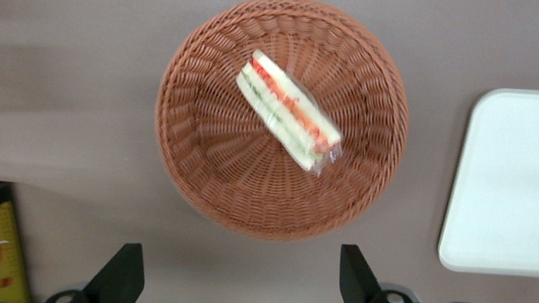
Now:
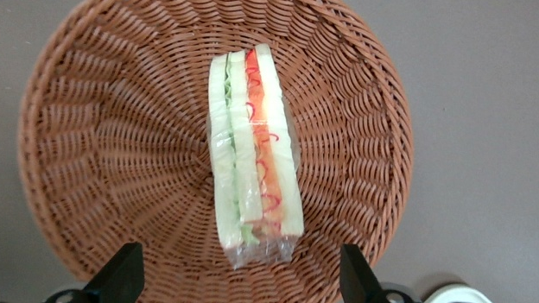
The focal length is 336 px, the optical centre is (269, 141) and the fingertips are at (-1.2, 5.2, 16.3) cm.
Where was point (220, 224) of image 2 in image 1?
[299, 160]
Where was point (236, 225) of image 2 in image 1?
[306, 156]
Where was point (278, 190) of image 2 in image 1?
[314, 126]
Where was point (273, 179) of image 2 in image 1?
[308, 122]
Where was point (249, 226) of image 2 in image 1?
[312, 153]
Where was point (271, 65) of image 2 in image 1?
[268, 60]
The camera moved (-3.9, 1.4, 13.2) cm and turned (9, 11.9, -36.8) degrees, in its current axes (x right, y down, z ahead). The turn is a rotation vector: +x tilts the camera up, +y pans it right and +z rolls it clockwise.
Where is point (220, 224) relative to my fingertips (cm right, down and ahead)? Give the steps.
Match in image 1: (299, 160)
Lens distortion: small
With the camera's turn undone = (299, 160) rotated by (-9, -11.9, 36.8) degrees = (199, 203)
Disparity in x = 199 − 220 = -21 px
Pixels from centre = 199 − 269 = -70 px
Depth = (focal length × move right − pixels from centre × move ahead) ÷ disparity = (336 × (-3.9) − (-70) × 13.2) ÷ (-21) = (-1310.4 − (-924)) ÷ (-21) = -386.4 ÷ (-21) = 18.4 cm
Right of the camera = (x − centre x) × depth ÷ focal length = (220 − 269) × 18.4 ÷ 336 = -2.7 cm
Down from the camera = (y − centre y) × depth ÷ focal length = (224 − 141) × 18.4 ÷ 336 = 4.5 cm
Offset = (right, down, depth) − fingertips = (-2.7, 4.5, 18.4) − (-1.2, 5.2, 16.3) = (-1.5, -0.7, 2.1) cm
Between the fingers? no
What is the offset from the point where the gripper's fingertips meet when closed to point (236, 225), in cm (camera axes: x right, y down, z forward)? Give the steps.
Match in image 1: (306, 156)
Lens distortion: small
With the camera's turn undone = (306, 156) rotated by (-9, -11.9, 36.8) degrees = (207, 204)
Disparity in x = 207 − 236 = -29 px
Pixels from centre = 207 − 269 = -62 px
Depth = (focal length × move right − pixels from centre × move ahead) ÷ disparity = (336 × (-3.9) − (-62) × 13.2) ÷ (-29) = (-1310.4 − (-818.4)) ÷ (-29) = -492 ÷ (-29) = 17.0 cm
Right of the camera = (x − centre x) × depth ÷ focal length = (236 − 269) × 17.0 ÷ 336 = -1.7 cm
Down from the camera = (y − centre y) × depth ÷ focal length = (225 − 141) × 17.0 ÷ 336 = 4.2 cm
Offset = (right, down, depth) − fingertips = (-1.7, 4.2, 17.0) − (-1.2, 5.2, 16.3) = (-0.5, -1.0, 0.7) cm
Between the fingers? maybe
